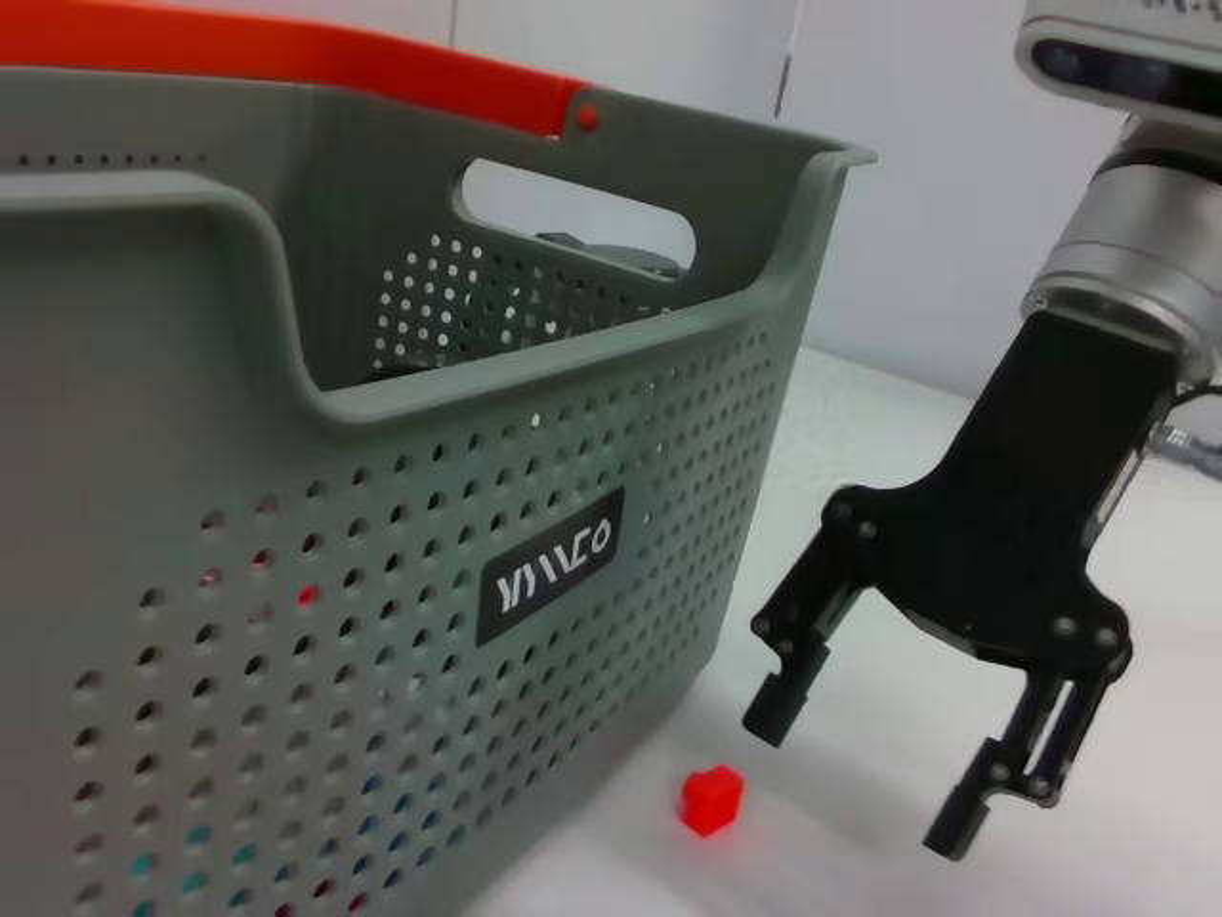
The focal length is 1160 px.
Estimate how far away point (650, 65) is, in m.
0.712
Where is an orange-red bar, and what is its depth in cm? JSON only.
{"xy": [44, 33], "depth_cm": 38.6}
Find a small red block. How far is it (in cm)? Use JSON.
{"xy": [715, 791], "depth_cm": 34.9}
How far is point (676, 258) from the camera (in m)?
0.819
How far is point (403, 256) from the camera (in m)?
0.493
